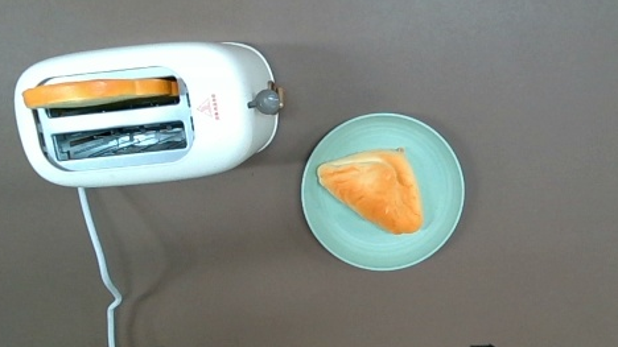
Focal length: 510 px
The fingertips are 489mm off the table.
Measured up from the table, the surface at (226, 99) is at 162mm.
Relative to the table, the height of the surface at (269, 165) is 0mm.
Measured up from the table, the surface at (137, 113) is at 159mm.
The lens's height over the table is 630mm.
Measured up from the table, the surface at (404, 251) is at 15mm.
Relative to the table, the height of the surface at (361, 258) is 18mm.
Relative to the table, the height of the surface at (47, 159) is 162mm.
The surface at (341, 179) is 38mm above the table.
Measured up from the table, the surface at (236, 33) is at 0mm.
